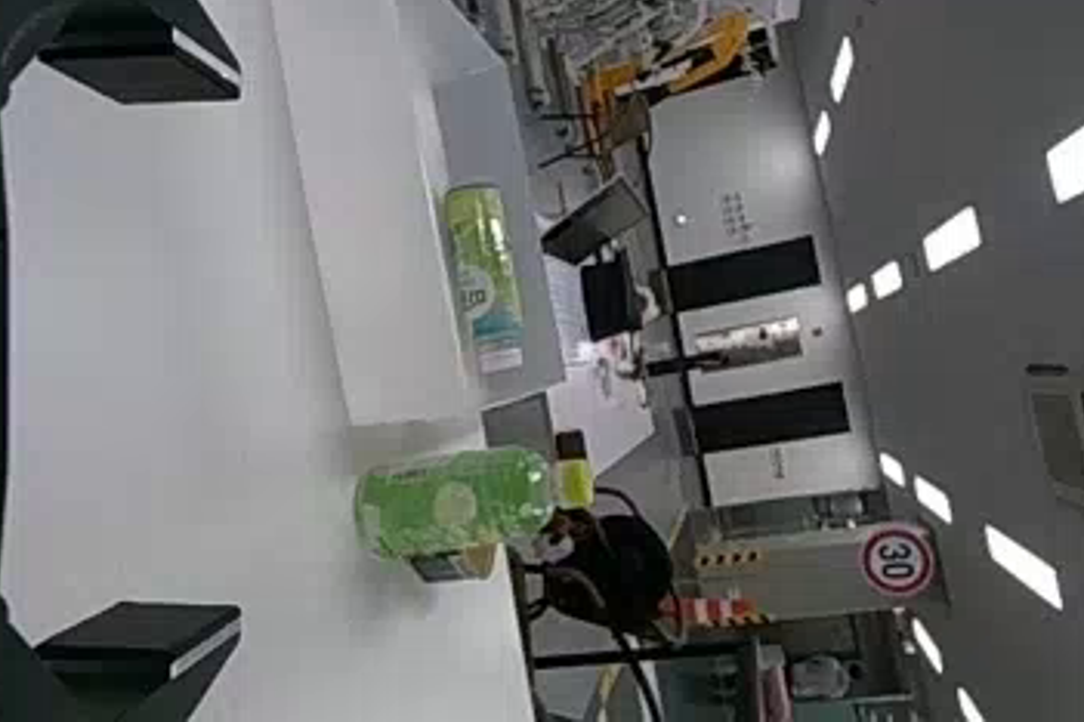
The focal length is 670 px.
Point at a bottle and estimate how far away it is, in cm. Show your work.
Location: (443, 504)
Edge pixels: (356, 520), (569, 482)
Apparent size = √((569 - 356)² + (520 - 482)²) = 216 px
True size ≈ 14.3 cm
Distance = focal length × true size / apparent size = 670 × 14.3 / 216 = 44.4 cm
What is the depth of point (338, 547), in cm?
42.0
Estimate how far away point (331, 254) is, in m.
0.434
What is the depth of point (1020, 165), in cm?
382.1
